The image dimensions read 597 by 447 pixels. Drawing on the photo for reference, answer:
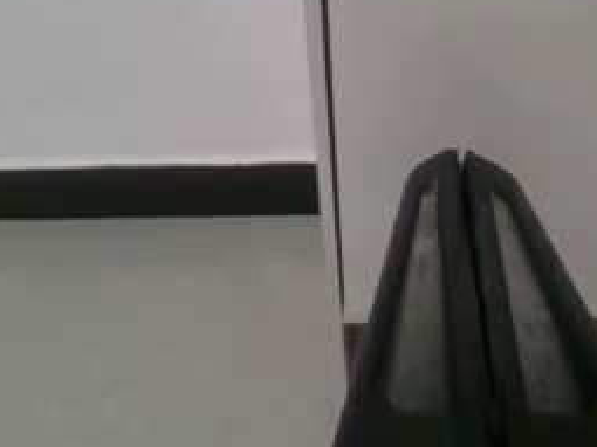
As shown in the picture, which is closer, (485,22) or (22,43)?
(485,22)

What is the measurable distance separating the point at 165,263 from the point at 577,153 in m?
0.562

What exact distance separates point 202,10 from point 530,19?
0.440m

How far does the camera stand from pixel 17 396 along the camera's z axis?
2.809ft

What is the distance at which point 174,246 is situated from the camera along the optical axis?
3.185ft

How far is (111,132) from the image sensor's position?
3.057 ft

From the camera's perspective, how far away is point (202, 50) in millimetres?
847

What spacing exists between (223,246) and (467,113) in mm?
506

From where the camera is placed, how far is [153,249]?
3.185 feet

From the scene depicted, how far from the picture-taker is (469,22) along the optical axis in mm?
462

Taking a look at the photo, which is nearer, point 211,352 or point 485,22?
point 485,22

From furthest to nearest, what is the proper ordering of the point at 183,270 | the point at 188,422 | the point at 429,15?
the point at 183,270
the point at 188,422
the point at 429,15

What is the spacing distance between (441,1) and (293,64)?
1.355 ft

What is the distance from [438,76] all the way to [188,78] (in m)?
0.444

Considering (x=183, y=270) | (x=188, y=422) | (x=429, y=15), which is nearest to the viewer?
(x=429, y=15)

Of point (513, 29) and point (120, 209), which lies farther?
point (120, 209)

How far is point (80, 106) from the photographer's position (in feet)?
2.985

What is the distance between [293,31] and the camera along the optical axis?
0.808 meters

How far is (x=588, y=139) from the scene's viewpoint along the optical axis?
0.524 meters

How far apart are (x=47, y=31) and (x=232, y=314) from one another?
363mm

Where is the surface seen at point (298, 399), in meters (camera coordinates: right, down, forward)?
(0.002, 0.184, 0.820)

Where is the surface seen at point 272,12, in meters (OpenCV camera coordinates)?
(-0.025, -0.221, 0.812)

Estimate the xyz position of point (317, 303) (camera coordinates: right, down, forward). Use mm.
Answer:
(23, 92, 895)
